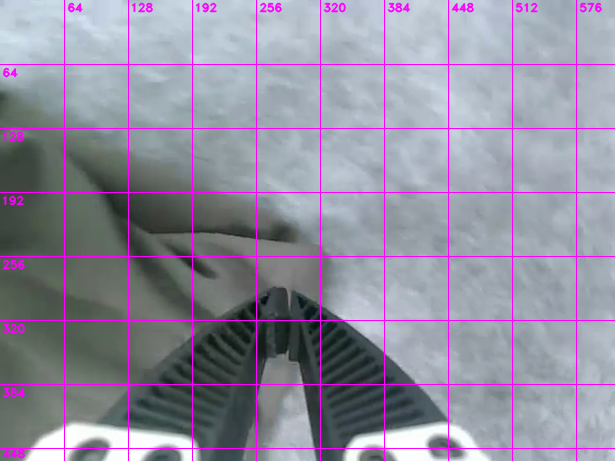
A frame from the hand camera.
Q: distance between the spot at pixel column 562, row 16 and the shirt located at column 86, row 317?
219 mm
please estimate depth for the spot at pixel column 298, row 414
193 mm
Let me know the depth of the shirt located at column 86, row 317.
161 mm
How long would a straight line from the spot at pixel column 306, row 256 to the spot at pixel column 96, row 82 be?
103 mm
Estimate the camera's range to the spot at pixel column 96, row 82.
163 mm
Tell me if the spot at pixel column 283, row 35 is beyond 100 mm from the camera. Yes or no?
yes
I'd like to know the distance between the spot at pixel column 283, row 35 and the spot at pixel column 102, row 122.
77 mm
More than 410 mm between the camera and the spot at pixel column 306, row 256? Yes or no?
no
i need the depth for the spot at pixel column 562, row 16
174 mm
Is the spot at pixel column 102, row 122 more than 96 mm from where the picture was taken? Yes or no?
yes
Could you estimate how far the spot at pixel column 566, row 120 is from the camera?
182 mm
